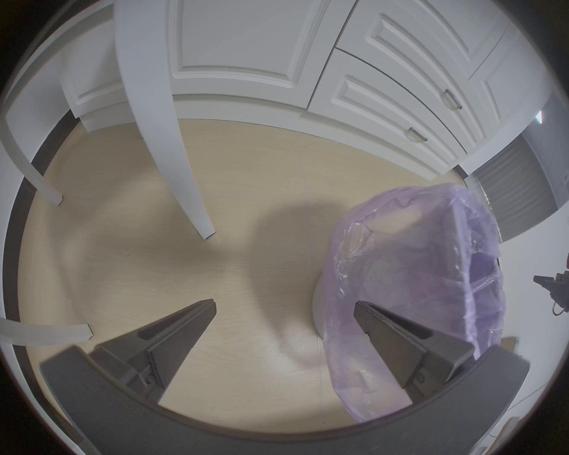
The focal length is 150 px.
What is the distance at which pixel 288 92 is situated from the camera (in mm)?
308

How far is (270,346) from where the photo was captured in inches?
8.35

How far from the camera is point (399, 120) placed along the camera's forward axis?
34.7cm

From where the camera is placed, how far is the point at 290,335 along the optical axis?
22.6 centimetres

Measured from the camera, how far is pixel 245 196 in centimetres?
30.3

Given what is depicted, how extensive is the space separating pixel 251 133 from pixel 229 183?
18.7 centimetres

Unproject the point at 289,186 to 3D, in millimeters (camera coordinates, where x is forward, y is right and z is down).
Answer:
(341, 12, -94)

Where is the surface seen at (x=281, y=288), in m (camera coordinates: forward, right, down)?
(0.253, -0.005, 0.103)

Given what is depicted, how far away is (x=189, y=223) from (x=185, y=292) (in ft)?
0.396

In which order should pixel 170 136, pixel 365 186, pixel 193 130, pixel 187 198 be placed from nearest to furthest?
pixel 170 136, pixel 187 198, pixel 193 130, pixel 365 186

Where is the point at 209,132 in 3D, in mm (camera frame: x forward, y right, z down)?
(349, -202, -260)

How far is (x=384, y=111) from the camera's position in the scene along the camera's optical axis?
33.2 centimetres

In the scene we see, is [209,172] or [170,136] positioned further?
[209,172]

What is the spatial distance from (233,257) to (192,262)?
71mm

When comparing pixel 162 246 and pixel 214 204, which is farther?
pixel 214 204

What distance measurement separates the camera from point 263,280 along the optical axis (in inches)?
9.88

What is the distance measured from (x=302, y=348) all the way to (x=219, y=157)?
428 millimetres

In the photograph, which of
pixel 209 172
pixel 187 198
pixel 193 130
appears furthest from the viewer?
pixel 193 130

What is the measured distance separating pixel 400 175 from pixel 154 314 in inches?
33.56

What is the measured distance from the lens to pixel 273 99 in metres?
0.326

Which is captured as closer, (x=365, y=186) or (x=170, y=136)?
(x=170, y=136)

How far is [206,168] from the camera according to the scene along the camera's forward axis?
0.999ft

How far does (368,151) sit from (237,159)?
0.480 meters
